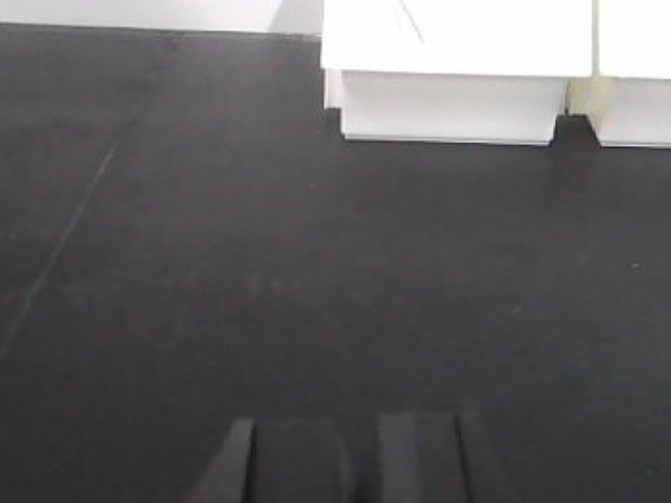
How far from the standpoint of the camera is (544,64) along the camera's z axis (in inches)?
20.91

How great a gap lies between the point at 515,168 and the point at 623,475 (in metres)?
0.243

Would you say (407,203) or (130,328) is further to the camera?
(407,203)

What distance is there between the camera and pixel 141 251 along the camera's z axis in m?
0.459

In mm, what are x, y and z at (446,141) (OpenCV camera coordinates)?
(68, -67, 576)

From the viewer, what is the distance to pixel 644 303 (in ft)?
1.415

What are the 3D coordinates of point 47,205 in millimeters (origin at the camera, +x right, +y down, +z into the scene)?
(-149, -24, 499)

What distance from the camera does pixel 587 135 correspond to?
1.926ft

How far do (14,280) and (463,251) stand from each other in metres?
0.210

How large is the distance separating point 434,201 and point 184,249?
0.137 metres

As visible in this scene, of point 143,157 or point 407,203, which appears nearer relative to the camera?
point 407,203

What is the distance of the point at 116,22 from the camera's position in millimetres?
764

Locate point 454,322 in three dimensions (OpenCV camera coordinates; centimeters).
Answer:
(5.2, 3.1, 41.5)

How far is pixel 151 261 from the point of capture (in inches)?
17.81

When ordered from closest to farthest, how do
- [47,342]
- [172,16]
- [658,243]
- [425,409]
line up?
1. [425,409]
2. [47,342]
3. [658,243]
4. [172,16]

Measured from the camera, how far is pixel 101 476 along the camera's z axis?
332mm

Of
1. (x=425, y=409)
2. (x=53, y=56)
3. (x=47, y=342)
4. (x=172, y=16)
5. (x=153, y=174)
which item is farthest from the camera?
(x=172, y=16)

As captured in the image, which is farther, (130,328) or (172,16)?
(172,16)

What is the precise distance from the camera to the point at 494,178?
0.535m

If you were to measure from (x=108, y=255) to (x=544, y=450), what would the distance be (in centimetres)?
22.5

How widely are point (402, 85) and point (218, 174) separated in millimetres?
119

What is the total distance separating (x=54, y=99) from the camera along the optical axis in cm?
62.2
